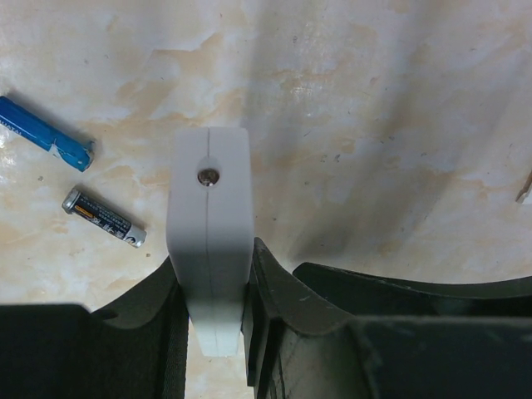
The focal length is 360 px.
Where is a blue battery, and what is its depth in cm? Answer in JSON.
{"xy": [40, 133], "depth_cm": 14.7}
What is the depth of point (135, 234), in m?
0.18
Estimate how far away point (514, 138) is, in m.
0.18
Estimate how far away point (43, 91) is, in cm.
14.8
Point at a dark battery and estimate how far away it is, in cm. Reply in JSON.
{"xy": [103, 219], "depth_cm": 17.2}
